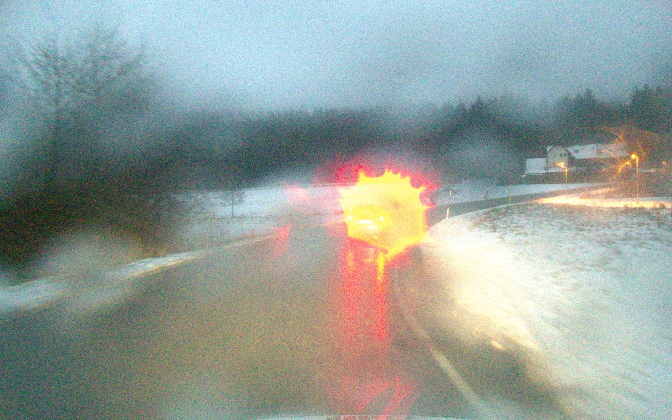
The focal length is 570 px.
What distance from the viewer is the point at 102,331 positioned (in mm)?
6903

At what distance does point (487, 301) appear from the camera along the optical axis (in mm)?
9414

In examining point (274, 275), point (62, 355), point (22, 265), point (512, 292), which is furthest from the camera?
point (22, 265)

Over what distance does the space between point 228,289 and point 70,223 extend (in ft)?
24.3

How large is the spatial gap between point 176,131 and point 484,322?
15824mm

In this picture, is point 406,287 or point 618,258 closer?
point 406,287

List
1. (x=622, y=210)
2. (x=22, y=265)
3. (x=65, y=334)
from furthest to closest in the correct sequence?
(x=622, y=210) → (x=22, y=265) → (x=65, y=334)

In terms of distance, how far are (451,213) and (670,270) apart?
3322 cm

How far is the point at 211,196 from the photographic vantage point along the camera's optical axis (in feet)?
80.9

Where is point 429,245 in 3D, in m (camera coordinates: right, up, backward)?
(3.43, -1.46, -22.13)

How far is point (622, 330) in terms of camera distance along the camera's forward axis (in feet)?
24.7

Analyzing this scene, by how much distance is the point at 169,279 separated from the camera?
38.3 ft

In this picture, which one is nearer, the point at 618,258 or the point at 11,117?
the point at 618,258

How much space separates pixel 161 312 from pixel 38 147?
20166 millimetres

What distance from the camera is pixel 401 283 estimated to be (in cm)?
1134

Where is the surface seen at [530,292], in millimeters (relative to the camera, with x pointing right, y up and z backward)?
(3596, -1557, -10750)

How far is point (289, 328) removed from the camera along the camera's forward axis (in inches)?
282

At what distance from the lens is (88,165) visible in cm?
2109

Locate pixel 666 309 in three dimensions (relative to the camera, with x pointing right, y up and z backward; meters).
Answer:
(5.01, -1.52, -8.69)

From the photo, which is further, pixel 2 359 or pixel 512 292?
pixel 512 292

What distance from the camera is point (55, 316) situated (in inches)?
310

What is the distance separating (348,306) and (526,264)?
726 centimetres

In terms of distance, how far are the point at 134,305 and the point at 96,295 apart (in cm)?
140
